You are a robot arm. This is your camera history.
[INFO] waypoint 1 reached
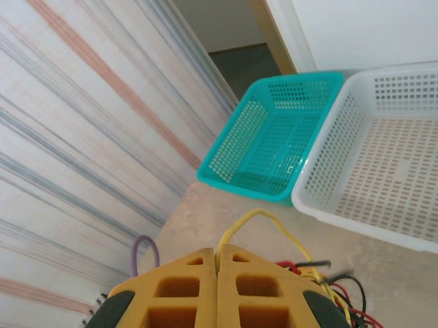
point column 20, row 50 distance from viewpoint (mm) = 551
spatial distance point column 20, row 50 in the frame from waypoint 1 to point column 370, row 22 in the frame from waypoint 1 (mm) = 729
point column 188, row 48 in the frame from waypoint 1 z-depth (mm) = 802
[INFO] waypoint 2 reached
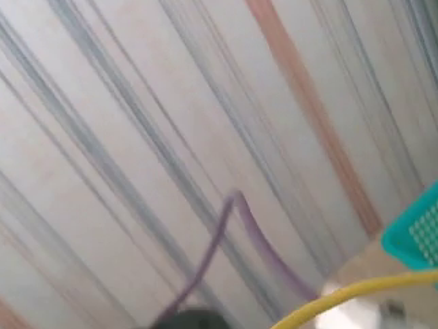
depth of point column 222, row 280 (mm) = 823
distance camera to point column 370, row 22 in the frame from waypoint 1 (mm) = 558
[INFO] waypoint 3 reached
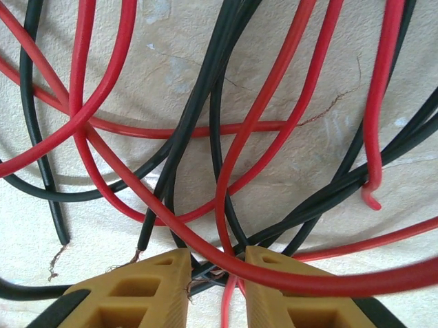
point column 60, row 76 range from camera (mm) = 84
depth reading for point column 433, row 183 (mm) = 90
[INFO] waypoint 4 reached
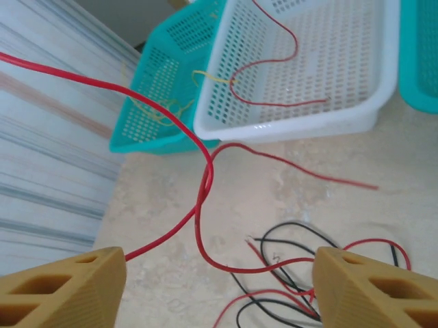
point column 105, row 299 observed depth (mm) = 81
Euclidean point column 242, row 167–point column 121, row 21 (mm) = 3051
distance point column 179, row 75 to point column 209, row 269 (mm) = 495
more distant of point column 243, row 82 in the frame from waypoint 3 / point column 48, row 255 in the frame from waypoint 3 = point column 48, row 255 in the frame from waypoint 3
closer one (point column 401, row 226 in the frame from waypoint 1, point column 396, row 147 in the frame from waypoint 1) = point column 401, row 226 in the frame from waypoint 1
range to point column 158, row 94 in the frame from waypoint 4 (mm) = 668
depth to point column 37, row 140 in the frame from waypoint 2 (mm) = 673
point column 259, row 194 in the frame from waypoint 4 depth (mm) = 415
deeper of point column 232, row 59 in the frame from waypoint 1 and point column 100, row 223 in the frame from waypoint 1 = point column 232, row 59 in the frame from waypoint 1
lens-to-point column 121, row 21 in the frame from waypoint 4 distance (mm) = 2875
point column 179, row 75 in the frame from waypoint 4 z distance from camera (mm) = 705
